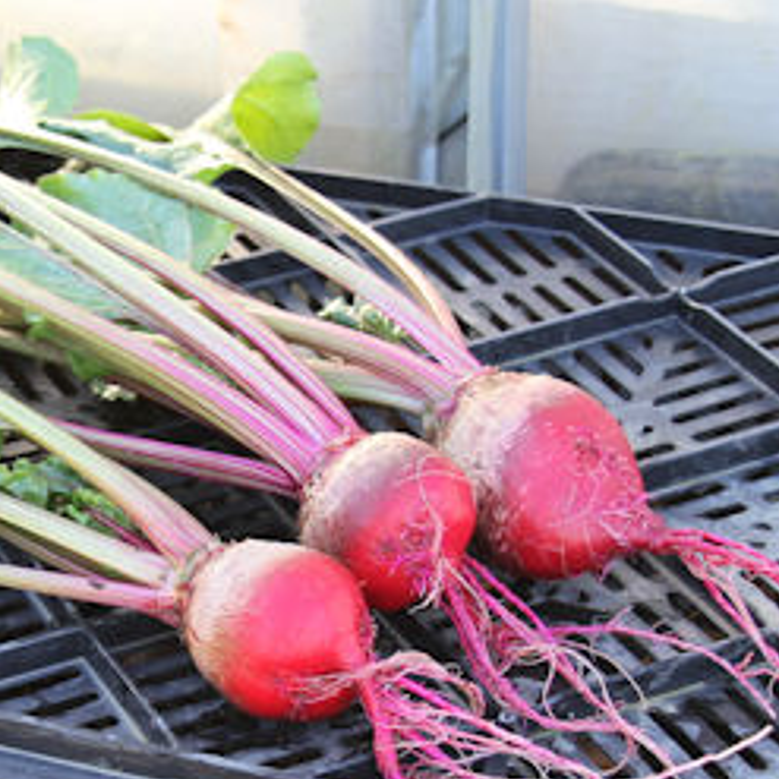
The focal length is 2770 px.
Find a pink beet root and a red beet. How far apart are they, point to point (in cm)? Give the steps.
Pink beet root: at (547, 474), depth ≈ 96.2 cm
Red beet: at (279, 629), depth ≈ 90.8 cm
Gap across the image ≈ 10.8 cm
Depth gap = 96.2 − 90.8 = 5.4 cm
Total distance = √(gap across the image² + depth gap²) = √(10.8² + 5.4²) = 12.1 cm
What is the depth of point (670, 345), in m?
1.11
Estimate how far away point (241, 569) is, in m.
0.93
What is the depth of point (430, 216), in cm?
119.9
